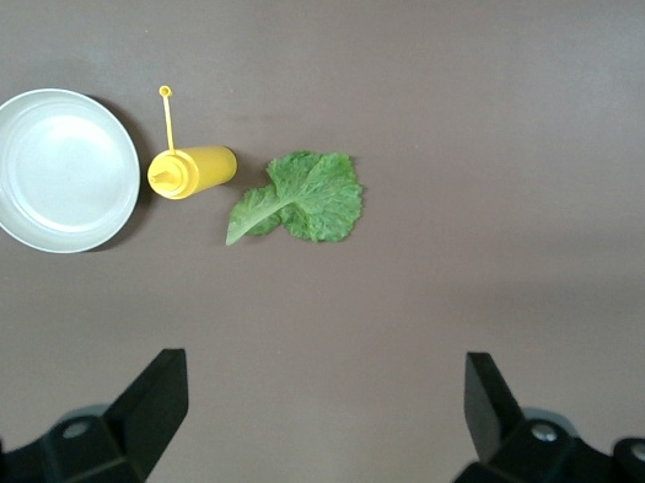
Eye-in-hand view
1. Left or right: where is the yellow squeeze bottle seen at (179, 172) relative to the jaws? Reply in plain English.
The lateral correction needed for the yellow squeeze bottle seen at (179, 172) is to the left.
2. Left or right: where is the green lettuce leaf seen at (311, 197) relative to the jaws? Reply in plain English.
The lateral correction needed for the green lettuce leaf seen at (311, 197) is to the left.
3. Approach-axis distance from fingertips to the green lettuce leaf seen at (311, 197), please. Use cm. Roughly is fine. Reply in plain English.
The axial distance from the jaws to the green lettuce leaf seen at (311, 197) is 41 cm.
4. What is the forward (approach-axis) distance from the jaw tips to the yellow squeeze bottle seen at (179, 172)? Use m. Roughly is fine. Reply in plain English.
The fingertips would draw level with the yellow squeeze bottle seen at (179, 172) after a forward move of 0.28 m.
